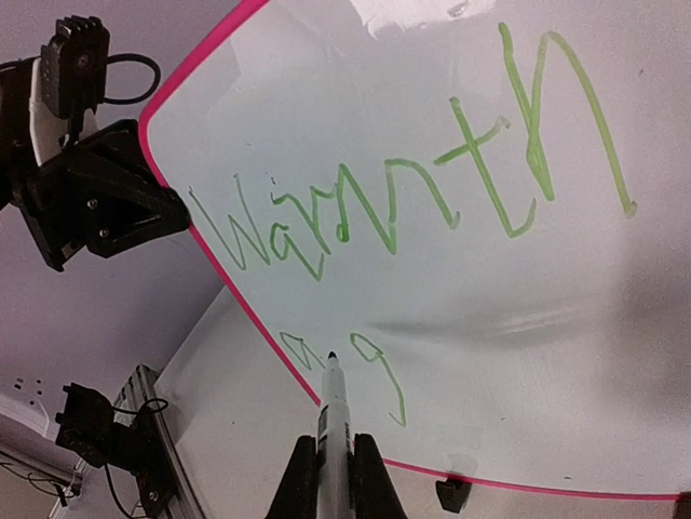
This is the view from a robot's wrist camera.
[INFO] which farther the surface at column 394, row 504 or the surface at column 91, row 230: the surface at column 91, row 230
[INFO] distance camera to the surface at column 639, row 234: 8.4 centimetres
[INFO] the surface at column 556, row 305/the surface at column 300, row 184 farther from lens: the surface at column 300, row 184
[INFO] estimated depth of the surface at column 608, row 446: 13.4 centimetres
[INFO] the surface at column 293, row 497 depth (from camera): 6.3 centimetres
